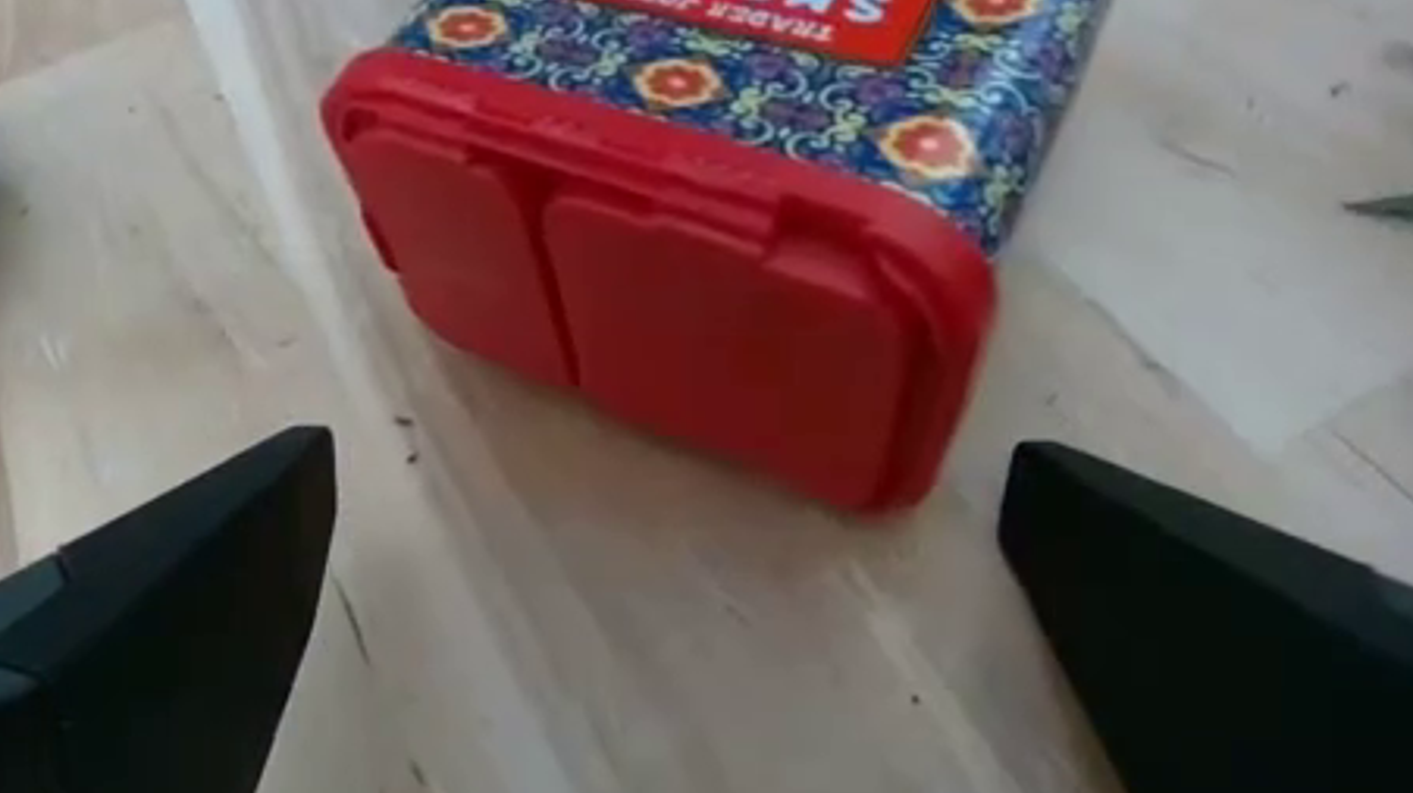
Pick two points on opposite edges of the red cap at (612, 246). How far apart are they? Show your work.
True size ≈ 6.6 cm
Endpoints: (325, 128), (965, 391)
Apparent size = √((965 - 325)² + (391 - 128)²) = 692 px
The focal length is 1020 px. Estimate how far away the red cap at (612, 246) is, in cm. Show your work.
Depth = focal length × true size / apparent size = 1020 × 6.6 / 692 = 9.7 cm
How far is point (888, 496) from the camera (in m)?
0.10
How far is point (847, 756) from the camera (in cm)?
9.9
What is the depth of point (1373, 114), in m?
0.14
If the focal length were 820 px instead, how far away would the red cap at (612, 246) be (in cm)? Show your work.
Depth = focal length × true size / apparent size = 820 × 6.6 / 692 = 7.8 cm
